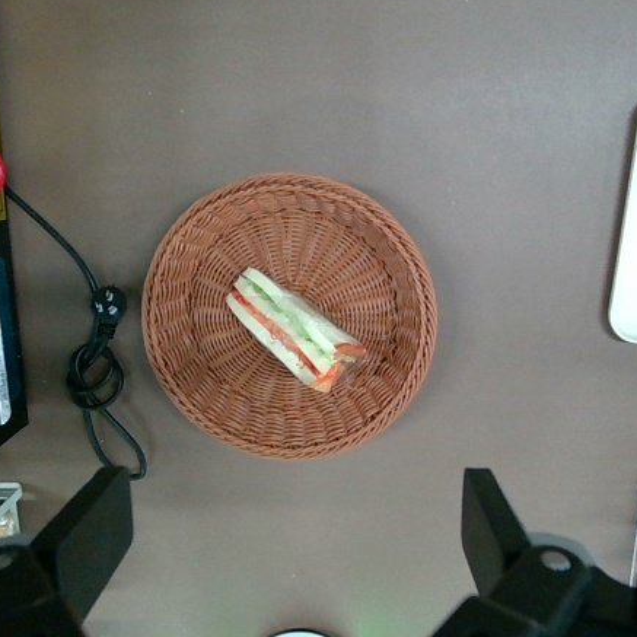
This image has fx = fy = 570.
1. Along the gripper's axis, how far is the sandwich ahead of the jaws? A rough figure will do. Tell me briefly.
Approximately 35 centimetres.
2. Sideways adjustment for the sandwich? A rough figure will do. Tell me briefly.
For the sandwich: 3 centimetres left.
